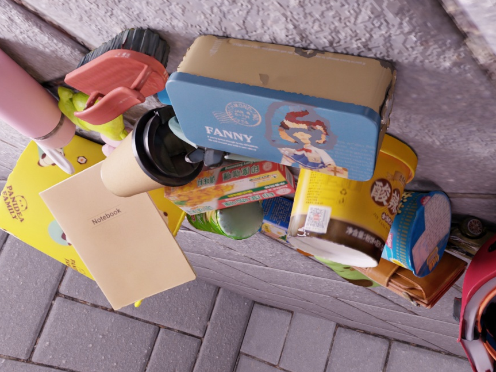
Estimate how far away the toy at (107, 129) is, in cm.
66.3
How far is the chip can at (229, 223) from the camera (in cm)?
83.7
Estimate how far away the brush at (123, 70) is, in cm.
49.3
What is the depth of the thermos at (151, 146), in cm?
63.1
